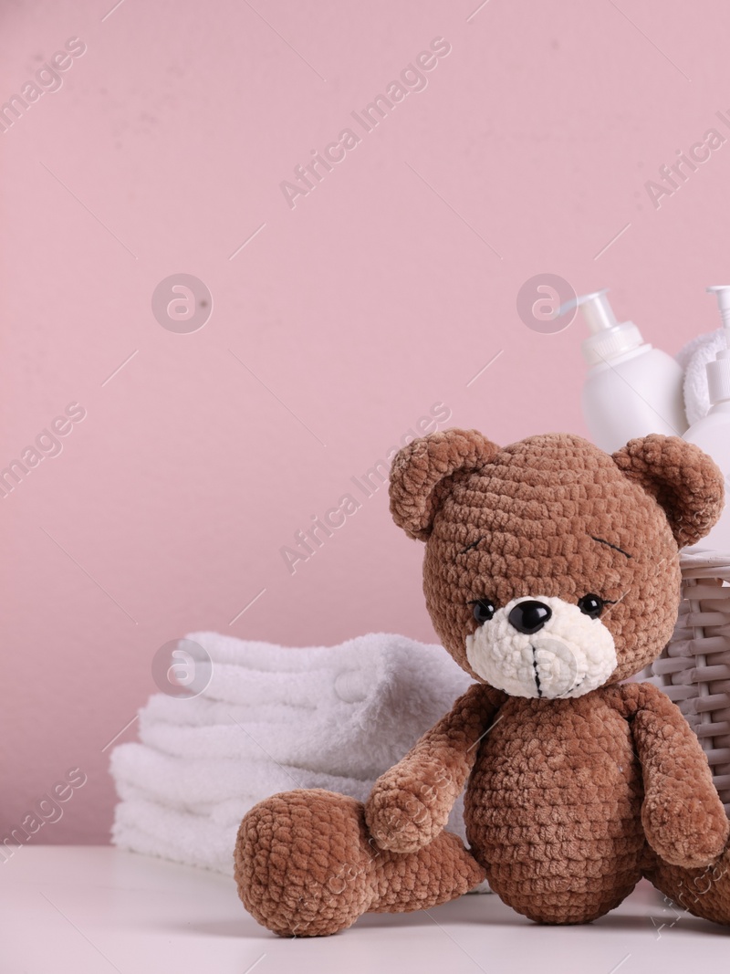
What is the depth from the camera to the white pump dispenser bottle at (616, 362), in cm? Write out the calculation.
Edge pixels: (605, 290), (641, 437)
True span across the view: about 8.0 cm
Span in pixels = sqrt((641 - 605)^2 + (437 - 290)^2) = 151 px
Focal length: about 3870 px
Depth = focal length * true span / span in pixels = 3870 * 8.0 / 151 = 205.0 cm
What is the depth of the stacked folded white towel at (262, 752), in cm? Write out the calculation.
Edge pixels: (114, 842), (470, 678)
True span across the view: about 21.0 cm
Span in pixels = sqrt((470 - 114)^2 + (842 - 678)^2) = 392 px
Depth = focal length * true span / span in pixels = 3870 * 21.0 / 392 = 207.3 cm
